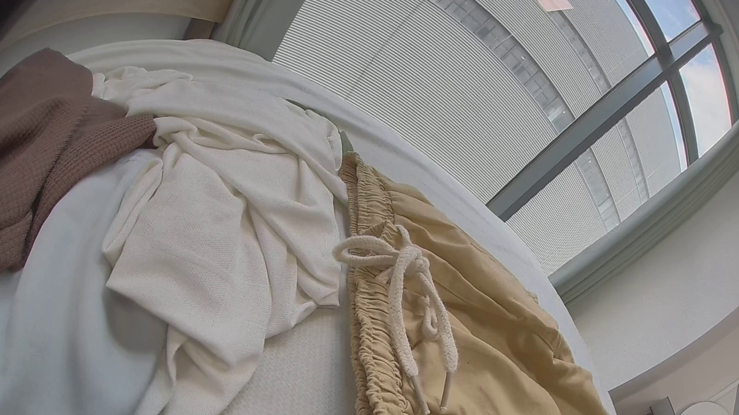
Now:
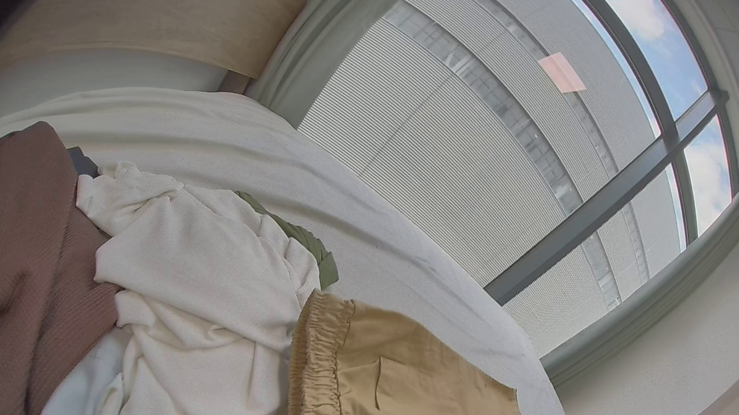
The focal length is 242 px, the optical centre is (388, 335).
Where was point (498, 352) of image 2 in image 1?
[508, 255]
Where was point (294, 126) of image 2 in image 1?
[268, 59]
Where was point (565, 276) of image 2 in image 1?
[563, 193]
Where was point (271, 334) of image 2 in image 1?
[315, 153]
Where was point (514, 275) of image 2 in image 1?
[512, 194]
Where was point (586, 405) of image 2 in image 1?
[595, 322]
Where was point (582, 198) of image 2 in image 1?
[575, 116]
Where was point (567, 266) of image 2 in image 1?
[565, 184]
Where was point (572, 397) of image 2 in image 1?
[582, 314]
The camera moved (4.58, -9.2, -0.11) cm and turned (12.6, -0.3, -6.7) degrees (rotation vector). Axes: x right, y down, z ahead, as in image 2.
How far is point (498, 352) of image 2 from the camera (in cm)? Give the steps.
Same point in image 1: (508, 255)
Lens distortion: too large to triangulate
Depth: about 65.8 cm
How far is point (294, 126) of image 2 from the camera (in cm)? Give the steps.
Same point in image 1: (268, 59)
Lens distortion: too large to triangulate
Depth: about 75.9 cm
